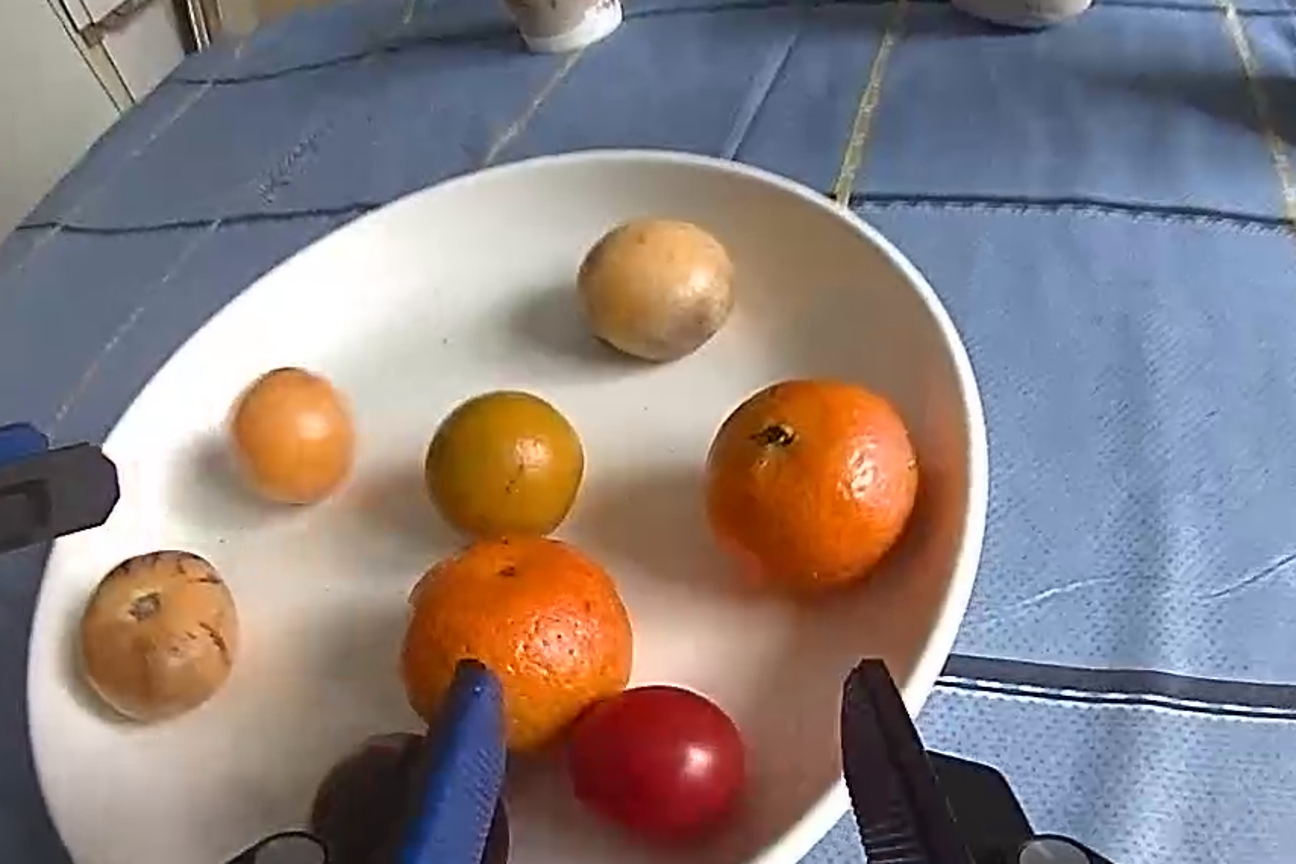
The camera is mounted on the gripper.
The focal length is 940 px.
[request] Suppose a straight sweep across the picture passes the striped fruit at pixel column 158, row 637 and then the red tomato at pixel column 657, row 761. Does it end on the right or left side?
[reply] Right
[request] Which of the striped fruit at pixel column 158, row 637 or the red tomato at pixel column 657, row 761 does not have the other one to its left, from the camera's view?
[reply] The striped fruit
